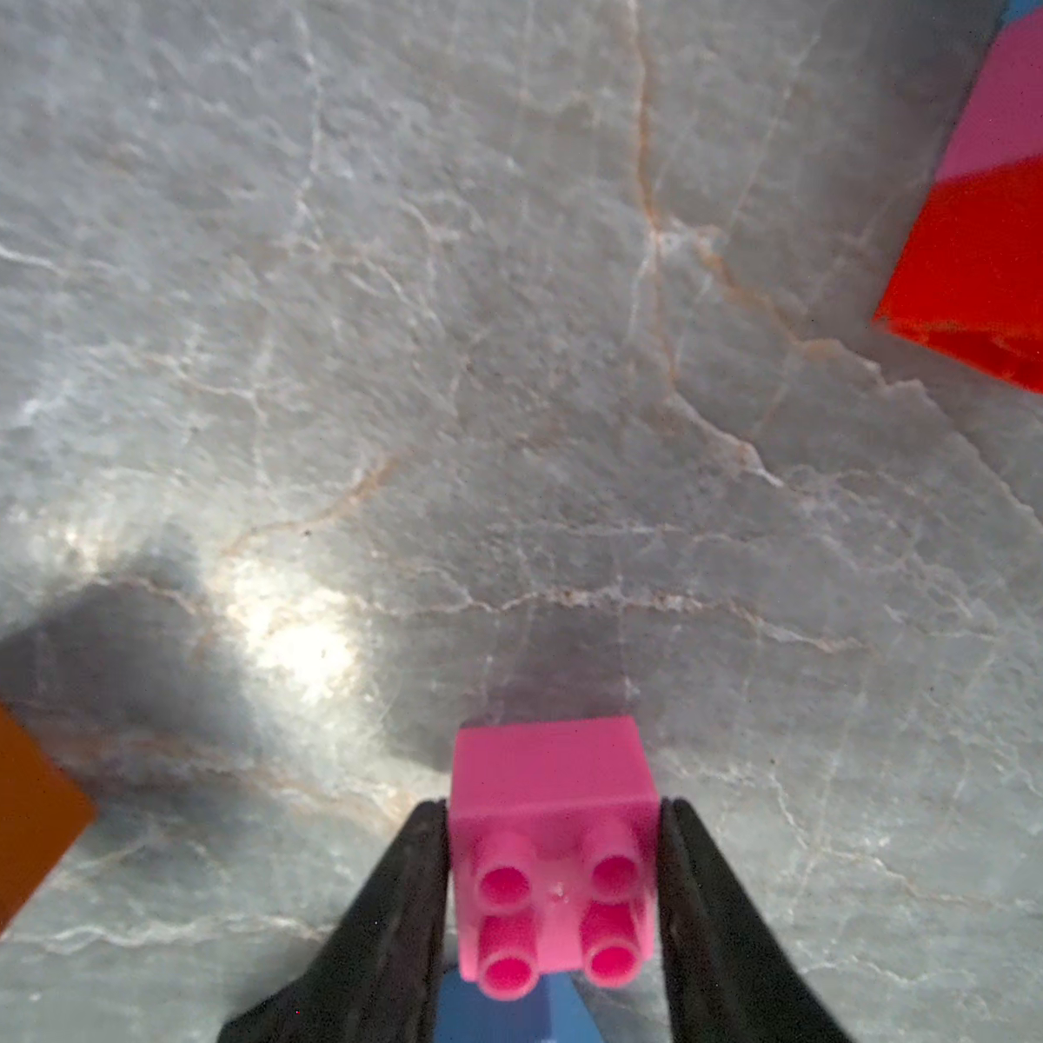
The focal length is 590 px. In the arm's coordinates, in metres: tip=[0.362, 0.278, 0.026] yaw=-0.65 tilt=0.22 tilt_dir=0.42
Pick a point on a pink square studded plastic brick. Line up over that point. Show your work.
Pink square studded plastic brick: at (554, 858)
Where the gripper would land: (551, 840)
Offset right in the image ≈ -0.001 m
Offset up in the image ≈ 0.001 m
Image right, in the arm's axes = (cos(yaw), sin(yaw)) = (cos(-0.65), sin(-0.65)) = (0.796, -0.605)
Image up, in the arm's axes = (-sin(yaw), cos(yaw)) = (0.605, 0.796)
Move = offset right × image right + offset up × image up = -0.001 × (0.796, -0.605) + 0.001 × (0.605, 0.796) = (0.000, 0.001) m
Target = tip + move = (0.362, 0.278) + (0.000, 0.001) = (0.362, 0.279) m
Length of the move = √(0.000² + 0.001²) = 0.001 m
Lined up before the move (within 0.02 m)? 0.001 < 0.02, so yes
